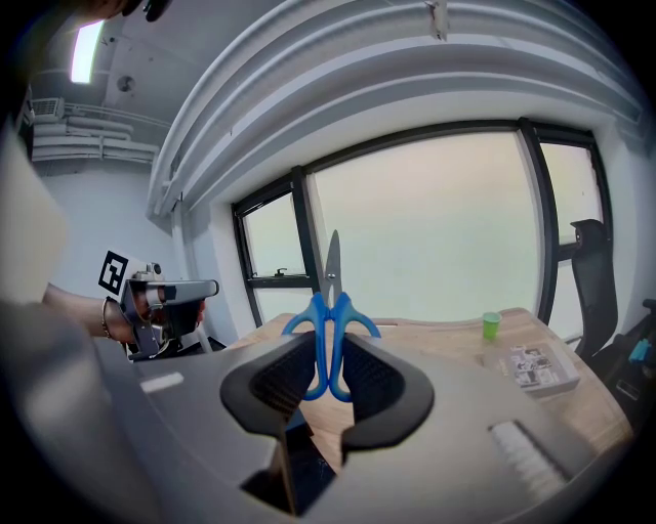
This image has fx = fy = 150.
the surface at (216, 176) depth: 116.8 centimetres
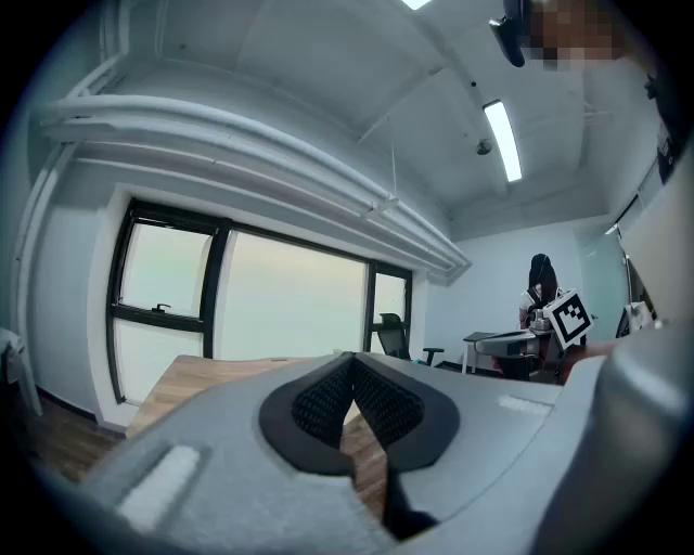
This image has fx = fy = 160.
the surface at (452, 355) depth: 259.9 centimetres
